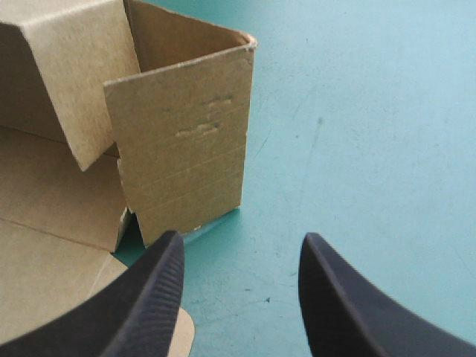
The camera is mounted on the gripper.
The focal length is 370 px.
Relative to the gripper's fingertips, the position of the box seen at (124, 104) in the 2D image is higher.
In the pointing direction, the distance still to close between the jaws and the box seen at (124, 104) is 109 millimetres.
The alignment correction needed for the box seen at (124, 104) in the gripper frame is 67 millimetres left and 28 millimetres up.
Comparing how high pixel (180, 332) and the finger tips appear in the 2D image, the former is lower.
